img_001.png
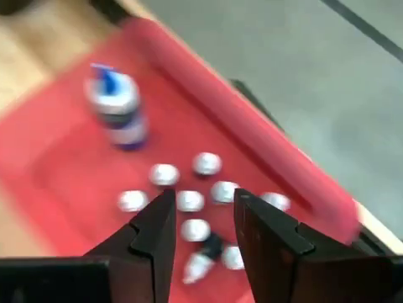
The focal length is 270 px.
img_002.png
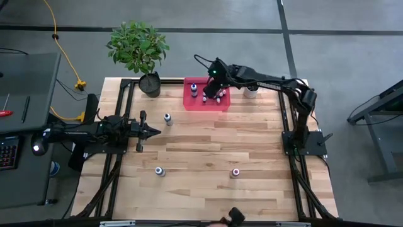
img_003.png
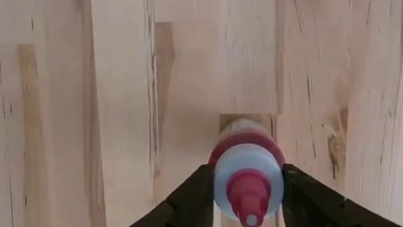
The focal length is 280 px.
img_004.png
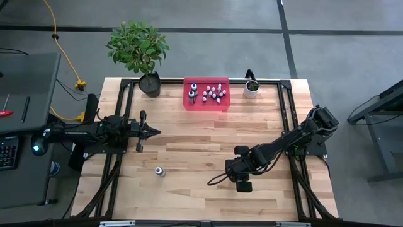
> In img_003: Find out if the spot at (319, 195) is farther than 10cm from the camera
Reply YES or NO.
NO
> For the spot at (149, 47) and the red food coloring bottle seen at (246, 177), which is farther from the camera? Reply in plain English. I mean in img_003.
Comparing the spot at (149, 47) with the red food coloring bottle seen at (246, 177), the object at greater depth is the spot at (149, 47).
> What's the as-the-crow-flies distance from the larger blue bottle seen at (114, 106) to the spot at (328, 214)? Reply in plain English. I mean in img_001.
Straight-line distance, the larger blue bottle seen at (114, 106) to the spot at (328, 214): 19.3cm.
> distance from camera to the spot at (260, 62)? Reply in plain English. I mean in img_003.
The estimated depth of the spot at (260, 62) from the camera is 18.4cm.
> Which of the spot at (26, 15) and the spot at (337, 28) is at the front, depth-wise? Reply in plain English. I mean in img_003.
Of the spot at (26, 15) and the spot at (337, 28), nearest the camera position is the spot at (337, 28).
